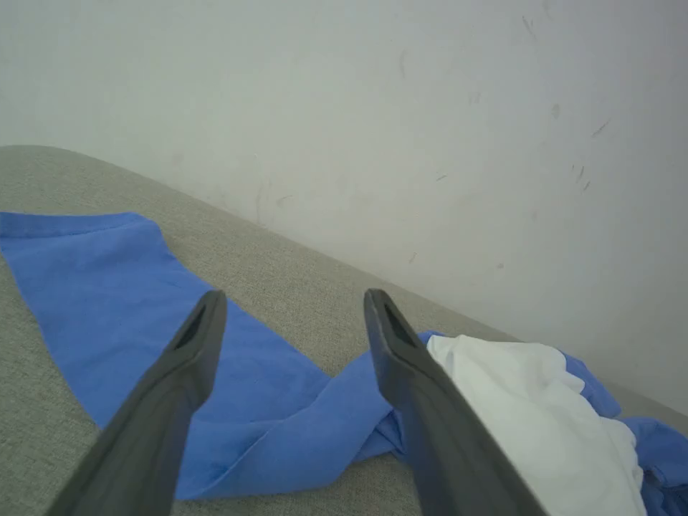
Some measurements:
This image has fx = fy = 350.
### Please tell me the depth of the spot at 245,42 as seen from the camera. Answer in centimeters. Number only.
45.0

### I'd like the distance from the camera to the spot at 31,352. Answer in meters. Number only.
0.179

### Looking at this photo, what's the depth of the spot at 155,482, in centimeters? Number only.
5.6

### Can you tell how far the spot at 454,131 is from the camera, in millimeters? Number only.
487

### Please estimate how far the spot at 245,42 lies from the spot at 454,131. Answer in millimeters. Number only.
305

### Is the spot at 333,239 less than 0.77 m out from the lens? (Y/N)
Y

